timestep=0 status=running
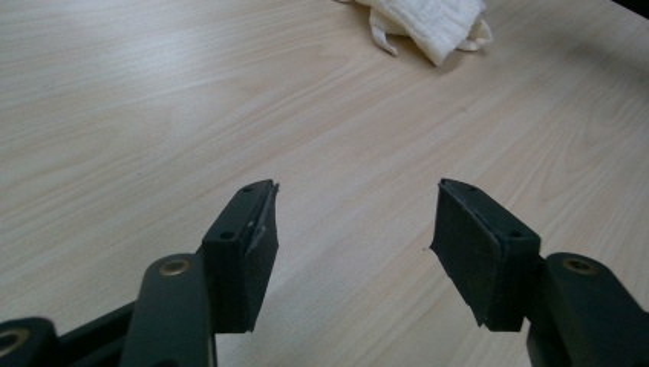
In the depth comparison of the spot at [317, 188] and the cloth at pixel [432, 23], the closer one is the spot at [317, 188].
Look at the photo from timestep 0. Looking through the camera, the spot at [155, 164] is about 17.0 cm away.
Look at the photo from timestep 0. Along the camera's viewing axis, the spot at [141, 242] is 14.7 cm out.
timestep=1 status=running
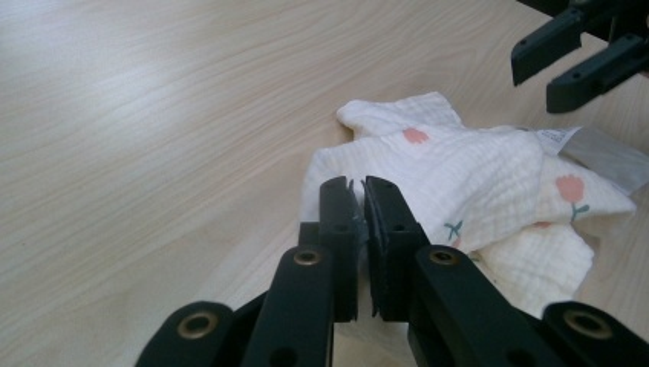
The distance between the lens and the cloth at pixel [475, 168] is 15.5 cm.
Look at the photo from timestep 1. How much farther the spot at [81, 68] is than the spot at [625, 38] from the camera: 8.2 cm.
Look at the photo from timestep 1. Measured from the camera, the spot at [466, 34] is 36.8 cm away.
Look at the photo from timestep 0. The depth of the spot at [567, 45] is 33.8 cm.
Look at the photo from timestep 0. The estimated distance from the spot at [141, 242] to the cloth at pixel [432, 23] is 24.3 cm.
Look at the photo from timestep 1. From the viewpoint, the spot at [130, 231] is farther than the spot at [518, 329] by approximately 12.0 cm.
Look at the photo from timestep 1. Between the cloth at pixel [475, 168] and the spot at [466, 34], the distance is 28.0 cm.
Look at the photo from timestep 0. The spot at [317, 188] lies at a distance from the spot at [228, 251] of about 11.1 cm.
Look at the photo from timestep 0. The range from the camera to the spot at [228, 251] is 7.1 cm.
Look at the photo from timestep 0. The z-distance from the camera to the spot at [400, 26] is 26.7 cm.
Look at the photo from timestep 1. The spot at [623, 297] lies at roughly 19.4 cm from the camera.
